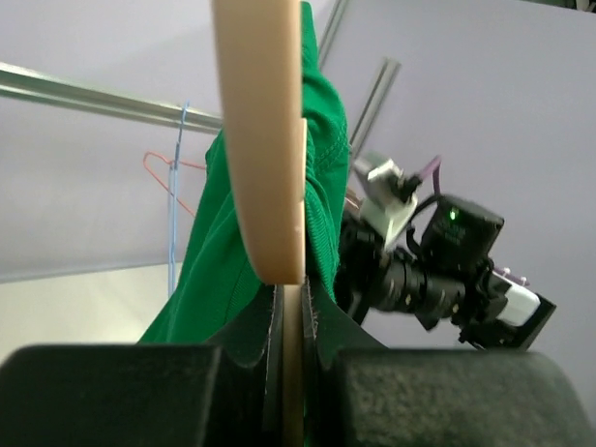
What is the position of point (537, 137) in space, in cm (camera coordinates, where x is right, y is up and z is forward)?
(48.5, 17.4, 75.5)

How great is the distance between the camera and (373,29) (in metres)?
0.946

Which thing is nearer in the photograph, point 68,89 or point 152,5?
point 68,89

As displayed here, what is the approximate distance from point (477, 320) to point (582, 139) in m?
0.555

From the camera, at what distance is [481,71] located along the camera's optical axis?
80.2 centimetres

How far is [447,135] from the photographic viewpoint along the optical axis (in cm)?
85.2

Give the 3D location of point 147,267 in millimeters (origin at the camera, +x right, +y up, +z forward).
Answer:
(-415, -121, 1038)

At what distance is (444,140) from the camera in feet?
2.813

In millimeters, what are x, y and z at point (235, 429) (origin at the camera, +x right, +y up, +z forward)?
(-7, -24, 44)

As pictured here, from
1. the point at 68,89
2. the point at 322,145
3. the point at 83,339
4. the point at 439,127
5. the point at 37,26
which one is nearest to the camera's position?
the point at 322,145

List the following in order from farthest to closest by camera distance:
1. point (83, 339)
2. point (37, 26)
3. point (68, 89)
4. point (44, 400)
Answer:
point (83, 339), point (37, 26), point (68, 89), point (44, 400)

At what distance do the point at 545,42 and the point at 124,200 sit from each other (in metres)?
0.991

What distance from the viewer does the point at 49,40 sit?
67.0 centimetres

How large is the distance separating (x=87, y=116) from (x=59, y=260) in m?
0.356

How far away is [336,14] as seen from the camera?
1.049 metres

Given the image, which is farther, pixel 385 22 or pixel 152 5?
pixel 385 22

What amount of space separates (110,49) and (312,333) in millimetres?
851

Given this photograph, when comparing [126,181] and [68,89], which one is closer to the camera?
[68,89]

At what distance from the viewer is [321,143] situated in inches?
6.67

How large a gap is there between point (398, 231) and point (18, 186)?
78.7 cm

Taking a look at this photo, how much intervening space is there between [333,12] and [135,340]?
985mm

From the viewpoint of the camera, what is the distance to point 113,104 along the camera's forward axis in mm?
477

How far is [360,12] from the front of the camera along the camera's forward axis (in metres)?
0.971
